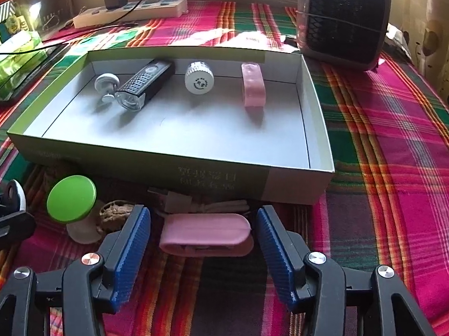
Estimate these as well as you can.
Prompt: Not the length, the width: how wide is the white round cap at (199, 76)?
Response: About 26 mm.

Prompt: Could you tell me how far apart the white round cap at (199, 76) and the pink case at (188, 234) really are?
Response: About 145 mm.

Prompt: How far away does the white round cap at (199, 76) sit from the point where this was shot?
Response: About 214 mm.

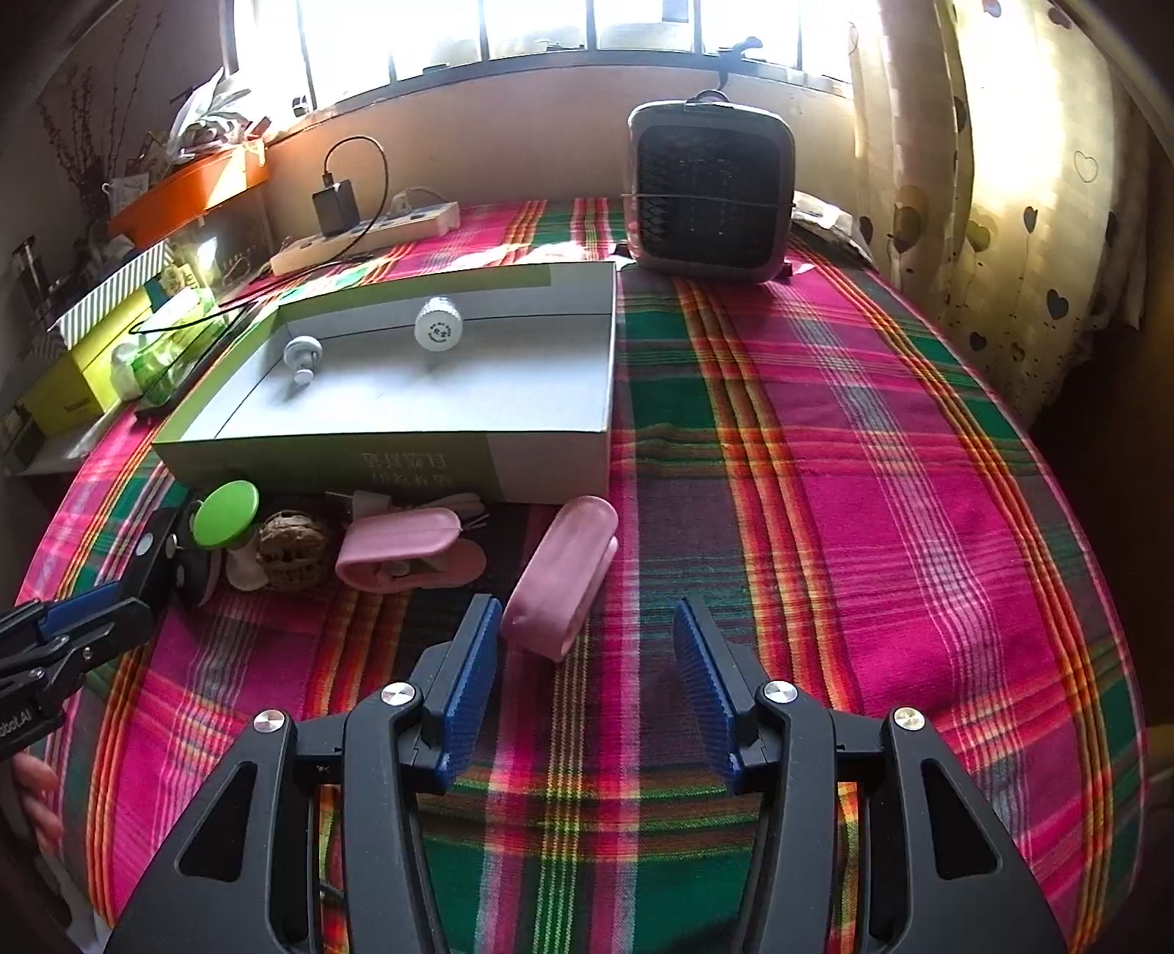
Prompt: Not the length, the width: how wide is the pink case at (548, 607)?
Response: About 20 mm.

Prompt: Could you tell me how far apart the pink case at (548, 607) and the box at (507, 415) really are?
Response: About 106 mm.

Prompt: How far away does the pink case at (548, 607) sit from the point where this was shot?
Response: About 116 mm.

